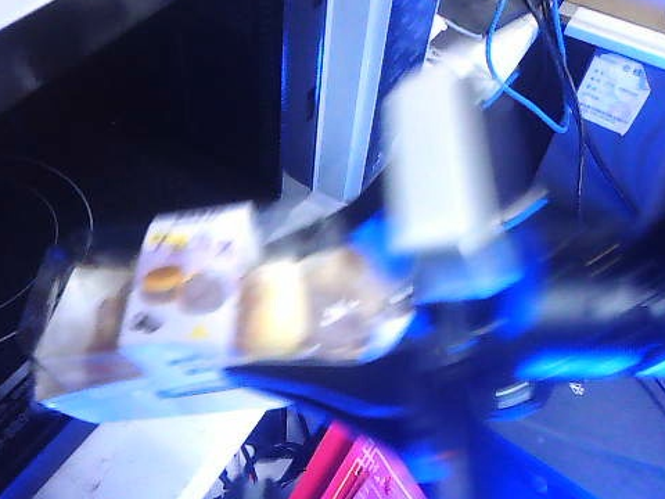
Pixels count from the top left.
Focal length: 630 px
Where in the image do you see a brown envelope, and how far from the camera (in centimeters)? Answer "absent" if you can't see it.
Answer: absent
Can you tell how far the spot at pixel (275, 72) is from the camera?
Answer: 36.9 centimetres, roughly.
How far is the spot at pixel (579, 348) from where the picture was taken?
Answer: The spot at pixel (579, 348) sits about 22.4 centimetres away.
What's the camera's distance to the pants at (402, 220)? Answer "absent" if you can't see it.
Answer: absent
